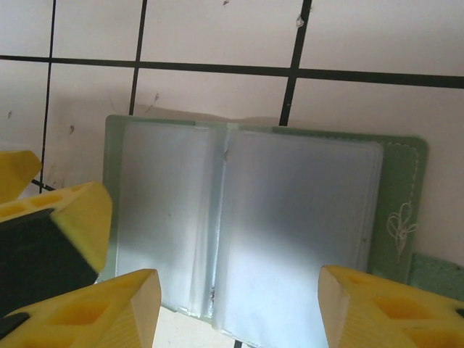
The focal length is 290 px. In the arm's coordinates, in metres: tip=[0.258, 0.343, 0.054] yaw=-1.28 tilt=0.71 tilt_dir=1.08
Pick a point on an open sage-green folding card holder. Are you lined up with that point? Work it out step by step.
Open sage-green folding card holder: pixel (253, 217)
Going straight down, the gripper lands at: (284, 254)
Gap right in the image ≈ -0.015 m
Gap up in the image ≈ 0.015 m
Image right, in the arm's axes = (cos(yaw), sin(yaw)) = (cos(-1.28), sin(-1.28)) = (0.287, -0.958)
Image up, in the arm's axes = (-sin(yaw), cos(yaw)) = (0.958, 0.287)
Move = gap right × image right + gap up × image up = -0.015 × (0.287, -0.958) + 0.015 × (0.958, 0.287) = (0.010, 0.019) m
Target = tip + move = (0.258, 0.343) + (0.010, 0.019) = (0.268, 0.362) m
Distance to move = √(0.010² + 0.019²) = 0.021 m
Lined up (within 0.02 m)? 0.021 ≥ 0.02, so no
